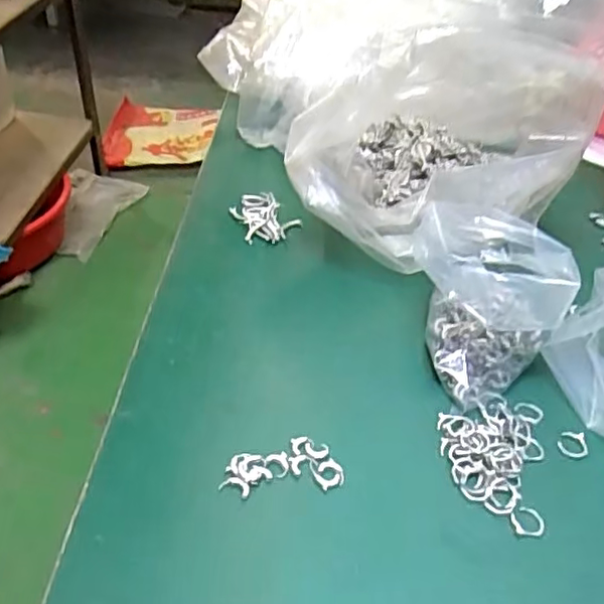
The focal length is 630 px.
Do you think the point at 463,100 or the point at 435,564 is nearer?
the point at 435,564

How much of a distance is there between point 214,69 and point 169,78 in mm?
1703

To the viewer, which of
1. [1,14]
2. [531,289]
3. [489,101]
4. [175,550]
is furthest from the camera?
[1,14]

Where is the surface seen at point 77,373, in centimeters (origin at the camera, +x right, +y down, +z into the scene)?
(-49.5, 15.8, 135.9)

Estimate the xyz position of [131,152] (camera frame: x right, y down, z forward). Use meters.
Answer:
(-0.534, -0.466, 1.937)

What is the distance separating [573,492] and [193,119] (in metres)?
1.878

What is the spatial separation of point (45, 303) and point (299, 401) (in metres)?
1.228

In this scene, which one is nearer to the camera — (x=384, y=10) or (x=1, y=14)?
(x=384, y=10)

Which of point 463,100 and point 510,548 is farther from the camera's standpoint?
point 463,100

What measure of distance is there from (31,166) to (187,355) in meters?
1.364

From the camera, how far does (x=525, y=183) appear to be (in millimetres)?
463

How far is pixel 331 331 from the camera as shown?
45.4 cm

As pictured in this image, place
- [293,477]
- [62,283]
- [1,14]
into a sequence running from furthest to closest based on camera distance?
[62,283], [1,14], [293,477]

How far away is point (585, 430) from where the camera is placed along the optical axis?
0.407 metres

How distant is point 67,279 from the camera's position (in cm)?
151.3

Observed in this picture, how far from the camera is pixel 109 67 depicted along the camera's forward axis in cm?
225.9

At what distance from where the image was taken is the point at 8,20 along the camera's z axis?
1.214 meters

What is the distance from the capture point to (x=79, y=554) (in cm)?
31.3

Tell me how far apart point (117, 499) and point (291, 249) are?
26.1 centimetres

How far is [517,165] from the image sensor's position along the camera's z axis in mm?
463

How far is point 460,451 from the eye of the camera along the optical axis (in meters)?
0.380

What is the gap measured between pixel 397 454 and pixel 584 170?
0.409 meters

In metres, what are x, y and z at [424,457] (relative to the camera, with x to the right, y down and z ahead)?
(0.072, 0.092, 0.380)
